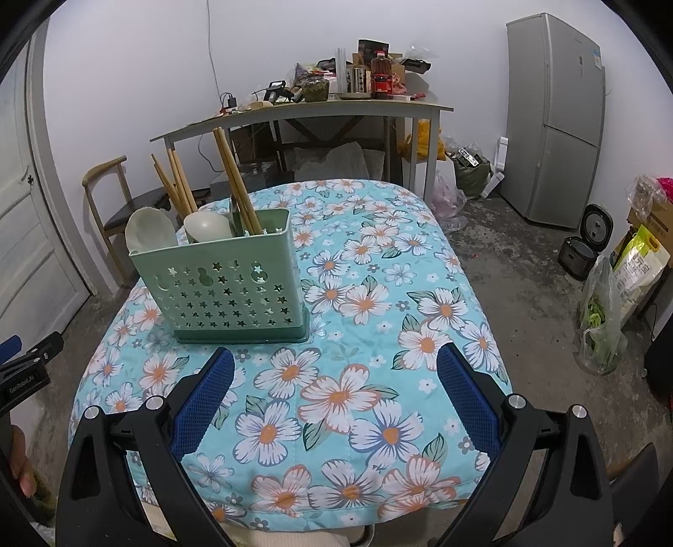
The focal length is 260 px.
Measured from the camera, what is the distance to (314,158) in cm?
133.0

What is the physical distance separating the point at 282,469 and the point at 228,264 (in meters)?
0.196

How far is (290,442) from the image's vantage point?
0.201 m

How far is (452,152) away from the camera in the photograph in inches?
64.78

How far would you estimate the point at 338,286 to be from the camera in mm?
359

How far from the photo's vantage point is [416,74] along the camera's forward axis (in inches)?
58.30

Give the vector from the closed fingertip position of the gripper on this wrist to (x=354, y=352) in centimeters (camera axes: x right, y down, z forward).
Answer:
(2.2, 4.6, 14.8)

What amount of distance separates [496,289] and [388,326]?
3.288 ft

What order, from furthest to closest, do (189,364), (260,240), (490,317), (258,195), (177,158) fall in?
(490,317)
(258,195)
(189,364)
(177,158)
(260,240)

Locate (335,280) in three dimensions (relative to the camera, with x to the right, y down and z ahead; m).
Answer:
(0.003, 0.004, 0.368)

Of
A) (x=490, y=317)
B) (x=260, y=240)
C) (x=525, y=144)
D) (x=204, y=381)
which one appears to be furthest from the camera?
(x=525, y=144)

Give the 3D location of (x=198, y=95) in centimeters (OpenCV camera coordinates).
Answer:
(-112.8, -152.5, 154.3)

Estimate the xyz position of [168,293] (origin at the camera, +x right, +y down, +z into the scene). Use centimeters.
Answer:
(-18.5, 1.8, 24.7)

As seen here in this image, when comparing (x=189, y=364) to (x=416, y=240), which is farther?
(x=416, y=240)

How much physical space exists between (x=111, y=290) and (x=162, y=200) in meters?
0.647

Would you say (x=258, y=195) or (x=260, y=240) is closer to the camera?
(x=260, y=240)

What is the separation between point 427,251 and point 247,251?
29.4 cm

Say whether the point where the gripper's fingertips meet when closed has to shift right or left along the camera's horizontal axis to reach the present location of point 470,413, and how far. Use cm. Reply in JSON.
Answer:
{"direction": "right", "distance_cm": 4.8}

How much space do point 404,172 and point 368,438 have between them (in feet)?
5.418

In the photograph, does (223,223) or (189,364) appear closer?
(223,223)

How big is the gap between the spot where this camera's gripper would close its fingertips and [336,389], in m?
0.136

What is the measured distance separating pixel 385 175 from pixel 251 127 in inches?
36.96

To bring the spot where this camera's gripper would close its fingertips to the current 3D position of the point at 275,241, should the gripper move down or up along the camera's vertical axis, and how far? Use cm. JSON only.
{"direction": "up", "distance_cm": 6.7}

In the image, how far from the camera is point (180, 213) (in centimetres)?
24.9

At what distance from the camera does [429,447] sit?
0.189 m

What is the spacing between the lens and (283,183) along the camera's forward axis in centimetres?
125.4

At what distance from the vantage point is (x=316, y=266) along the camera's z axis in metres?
0.395
